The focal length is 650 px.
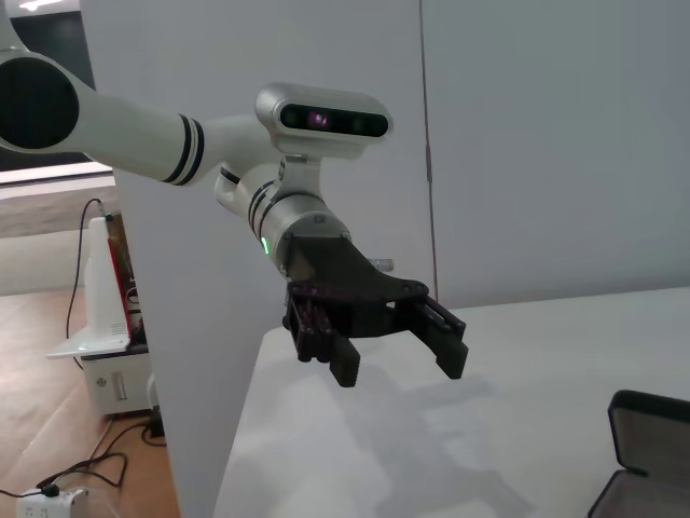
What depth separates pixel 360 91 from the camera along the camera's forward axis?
764 millimetres

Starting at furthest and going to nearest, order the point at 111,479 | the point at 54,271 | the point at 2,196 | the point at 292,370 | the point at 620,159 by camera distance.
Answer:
the point at 2,196 > the point at 54,271 > the point at 111,479 > the point at 620,159 > the point at 292,370

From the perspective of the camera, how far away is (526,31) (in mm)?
742

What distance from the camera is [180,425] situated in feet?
2.947

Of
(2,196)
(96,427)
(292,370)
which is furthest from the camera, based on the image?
(2,196)

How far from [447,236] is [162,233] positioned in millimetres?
358

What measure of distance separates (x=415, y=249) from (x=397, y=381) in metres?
0.242

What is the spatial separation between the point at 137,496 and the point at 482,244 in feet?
4.441

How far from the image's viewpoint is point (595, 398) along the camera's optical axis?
0.561m

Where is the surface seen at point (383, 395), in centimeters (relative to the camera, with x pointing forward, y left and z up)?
(59.2, -2.8, -12.2)

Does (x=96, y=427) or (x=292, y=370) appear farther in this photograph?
(x=96, y=427)

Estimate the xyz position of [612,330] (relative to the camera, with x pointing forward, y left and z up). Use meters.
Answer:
(0.700, -0.278, -0.074)

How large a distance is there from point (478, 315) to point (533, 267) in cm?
11.1

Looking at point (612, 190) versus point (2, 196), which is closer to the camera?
point (612, 190)

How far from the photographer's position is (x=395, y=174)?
792 millimetres

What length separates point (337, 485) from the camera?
46.5 cm

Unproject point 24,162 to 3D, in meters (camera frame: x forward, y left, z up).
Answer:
(4.635, 2.304, 0.696)

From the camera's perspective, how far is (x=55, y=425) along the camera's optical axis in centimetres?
220.2

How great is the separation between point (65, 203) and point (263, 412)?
15.222 ft

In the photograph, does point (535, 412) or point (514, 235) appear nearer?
point (535, 412)

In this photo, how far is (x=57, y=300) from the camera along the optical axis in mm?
3579

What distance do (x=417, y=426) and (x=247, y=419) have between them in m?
0.148

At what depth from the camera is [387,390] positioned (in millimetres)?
601
